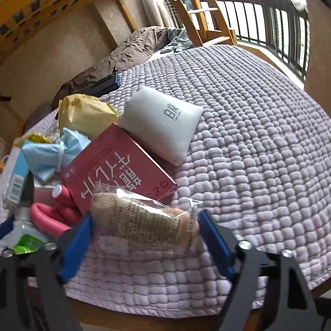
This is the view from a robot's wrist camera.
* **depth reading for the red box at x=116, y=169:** 13.6 cm
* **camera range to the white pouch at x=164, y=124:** 14.9 cm
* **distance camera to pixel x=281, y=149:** 13.4 cm
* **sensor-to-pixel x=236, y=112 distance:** 17.5 cm
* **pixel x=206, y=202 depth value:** 13.2 cm
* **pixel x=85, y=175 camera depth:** 13.8 cm
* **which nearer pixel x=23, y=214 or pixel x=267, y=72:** pixel x=23, y=214
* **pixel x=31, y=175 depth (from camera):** 15.6 cm
